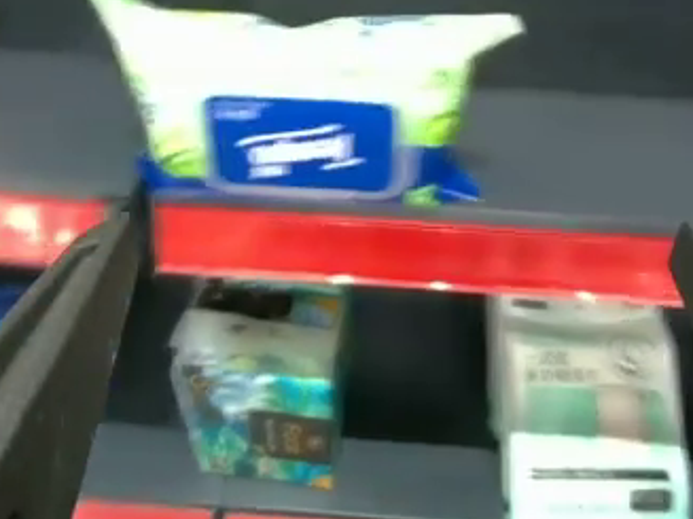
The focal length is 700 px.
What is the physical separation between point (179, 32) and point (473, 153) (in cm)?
19.3

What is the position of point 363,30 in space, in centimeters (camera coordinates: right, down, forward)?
(0.8, -10.8, 33.6)

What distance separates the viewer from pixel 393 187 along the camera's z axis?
0.38m

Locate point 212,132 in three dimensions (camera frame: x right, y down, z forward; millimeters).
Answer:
(-67, -63, 355)

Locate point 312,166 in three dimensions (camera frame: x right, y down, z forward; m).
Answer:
(-0.017, -0.048, 0.366)

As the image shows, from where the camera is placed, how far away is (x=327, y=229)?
1.277 ft

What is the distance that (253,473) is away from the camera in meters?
0.68

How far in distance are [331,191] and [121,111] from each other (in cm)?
16.4

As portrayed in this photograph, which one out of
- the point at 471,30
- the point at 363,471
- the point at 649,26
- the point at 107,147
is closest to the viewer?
the point at 471,30

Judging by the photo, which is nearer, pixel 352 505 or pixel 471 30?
pixel 471 30

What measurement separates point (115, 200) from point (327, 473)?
38.1cm

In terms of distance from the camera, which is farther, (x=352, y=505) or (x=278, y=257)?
(x=352, y=505)

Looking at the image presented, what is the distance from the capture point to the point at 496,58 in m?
0.52

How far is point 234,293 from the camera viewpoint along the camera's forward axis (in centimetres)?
62.0

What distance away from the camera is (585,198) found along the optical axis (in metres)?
0.41

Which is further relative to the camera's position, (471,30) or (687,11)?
(687,11)

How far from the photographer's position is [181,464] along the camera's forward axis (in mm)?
703

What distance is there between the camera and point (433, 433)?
75.1 centimetres

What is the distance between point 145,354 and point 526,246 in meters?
0.55

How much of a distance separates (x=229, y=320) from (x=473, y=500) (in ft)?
1.01

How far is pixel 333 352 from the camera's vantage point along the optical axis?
581 mm

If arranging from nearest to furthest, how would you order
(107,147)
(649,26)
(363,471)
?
(107,147)
(649,26)
(363,471)

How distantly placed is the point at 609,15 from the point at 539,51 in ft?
0.31
